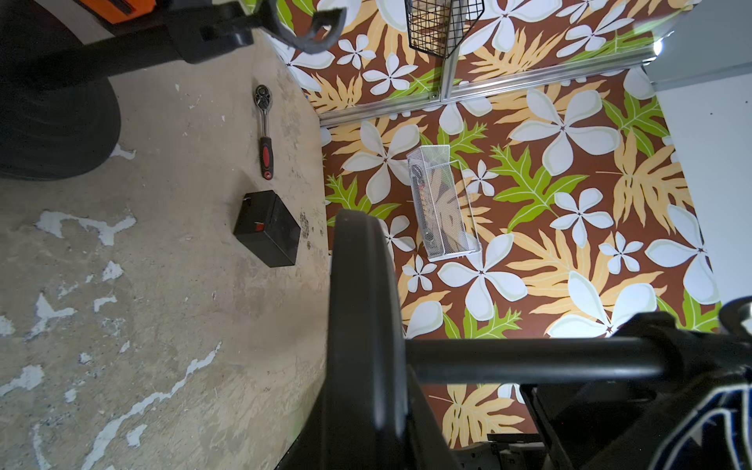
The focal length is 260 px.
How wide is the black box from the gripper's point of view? around 7.9 centimeters
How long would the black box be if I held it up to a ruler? around 11.0 centimeters
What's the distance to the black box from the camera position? around 35.8 centimeters
